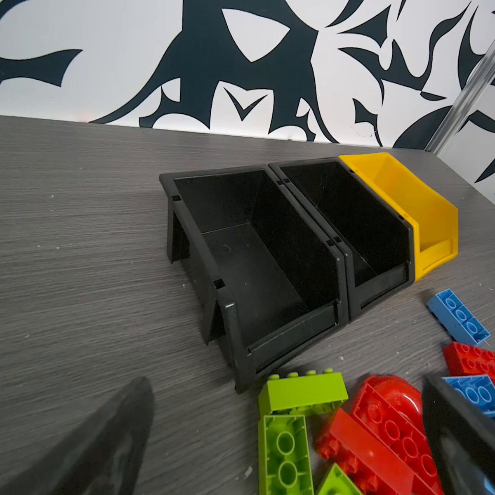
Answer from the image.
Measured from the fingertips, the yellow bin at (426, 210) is 0.405 m away.
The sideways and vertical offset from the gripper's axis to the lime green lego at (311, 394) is 0.023 m to the right and 0.107 m down.
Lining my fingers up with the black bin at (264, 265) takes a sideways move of 0.019 m to the left.
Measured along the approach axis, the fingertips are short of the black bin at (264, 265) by 0.214 m.
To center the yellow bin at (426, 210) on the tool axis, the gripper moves 0.223 m to the right and 0.069 m down.
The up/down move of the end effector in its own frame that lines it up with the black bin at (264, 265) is 0.085 m down.
